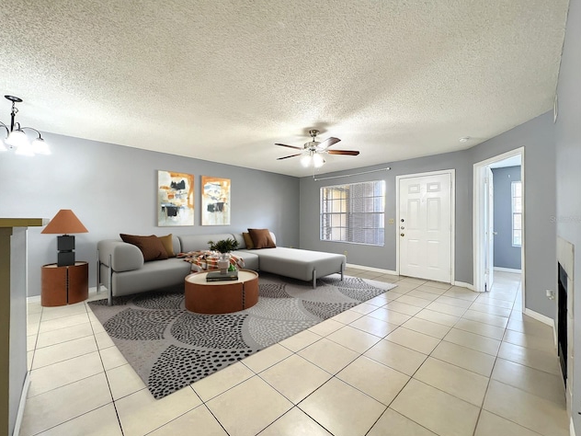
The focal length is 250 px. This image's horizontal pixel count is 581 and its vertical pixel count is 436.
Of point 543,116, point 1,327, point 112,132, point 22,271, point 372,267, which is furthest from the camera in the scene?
point 372,267

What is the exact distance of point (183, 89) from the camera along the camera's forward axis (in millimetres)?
2247

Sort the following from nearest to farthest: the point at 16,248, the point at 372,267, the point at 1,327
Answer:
the point at 1,327 < the point at 16,248 < the point at 372,267

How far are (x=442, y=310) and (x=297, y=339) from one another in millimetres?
2019

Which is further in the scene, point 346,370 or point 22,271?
point 346,370

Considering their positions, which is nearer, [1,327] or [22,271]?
[1,327]

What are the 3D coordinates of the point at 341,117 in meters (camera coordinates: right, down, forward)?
(0.59, -1.16, 2.84)

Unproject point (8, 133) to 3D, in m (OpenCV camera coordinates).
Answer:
(-3.18, -0.95, 2.77)

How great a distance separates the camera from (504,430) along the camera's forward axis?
1.35 metres

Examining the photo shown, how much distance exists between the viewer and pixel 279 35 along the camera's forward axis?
159 centimetres

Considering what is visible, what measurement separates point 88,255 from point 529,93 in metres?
5.75

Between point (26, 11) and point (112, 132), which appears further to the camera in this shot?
point (112, 132)

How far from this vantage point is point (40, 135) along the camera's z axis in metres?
3.38

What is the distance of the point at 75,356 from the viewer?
203 cm

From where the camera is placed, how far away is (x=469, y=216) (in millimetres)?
4110

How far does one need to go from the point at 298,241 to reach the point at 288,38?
18.7ft

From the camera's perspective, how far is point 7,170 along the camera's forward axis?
315cm

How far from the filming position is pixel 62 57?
1.81 metres

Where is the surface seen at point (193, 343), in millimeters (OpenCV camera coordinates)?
(-879, 1138, 2222)

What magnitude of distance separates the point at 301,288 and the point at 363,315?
1.31 metres

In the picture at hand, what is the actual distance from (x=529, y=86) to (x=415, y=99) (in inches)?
35.5

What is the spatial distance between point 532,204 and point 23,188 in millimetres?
6364

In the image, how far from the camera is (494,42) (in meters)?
1.63
